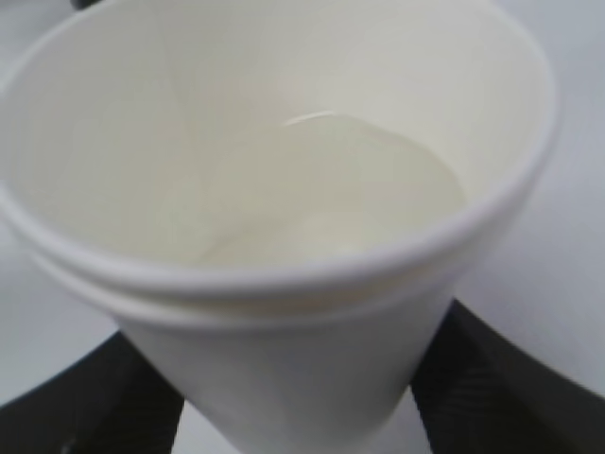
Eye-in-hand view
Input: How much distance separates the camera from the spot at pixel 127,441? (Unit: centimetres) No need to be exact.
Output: 8
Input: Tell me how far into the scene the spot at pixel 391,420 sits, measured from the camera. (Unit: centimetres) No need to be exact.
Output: 16
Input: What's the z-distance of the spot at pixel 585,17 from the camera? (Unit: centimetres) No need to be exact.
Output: 30
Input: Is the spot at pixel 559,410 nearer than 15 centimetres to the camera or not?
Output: yes
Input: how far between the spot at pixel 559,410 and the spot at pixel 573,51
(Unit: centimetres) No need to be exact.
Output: 27
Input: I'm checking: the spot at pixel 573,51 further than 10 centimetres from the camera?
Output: yes
